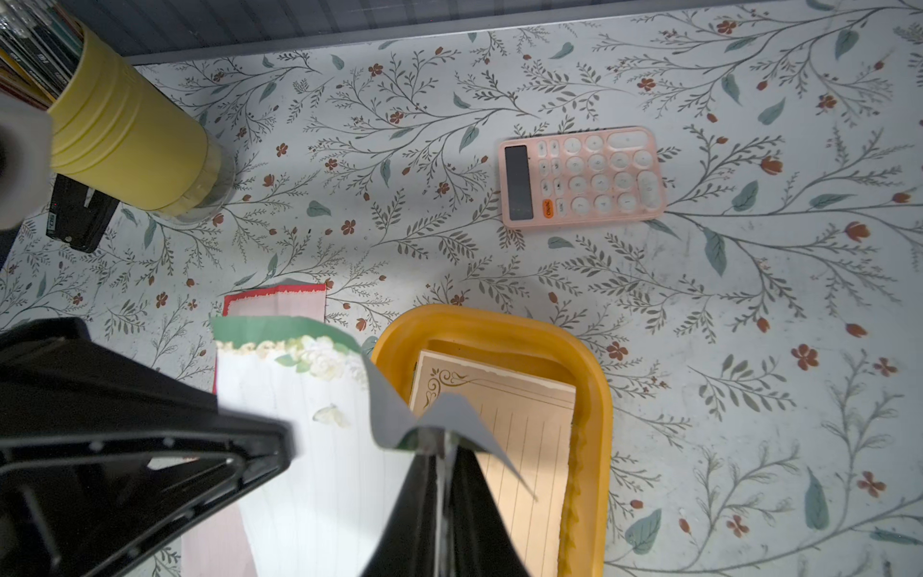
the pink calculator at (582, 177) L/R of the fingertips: Right
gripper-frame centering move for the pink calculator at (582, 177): 12.2 cm right, 3.6 cm up
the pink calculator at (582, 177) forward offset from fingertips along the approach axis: 24.9 cm
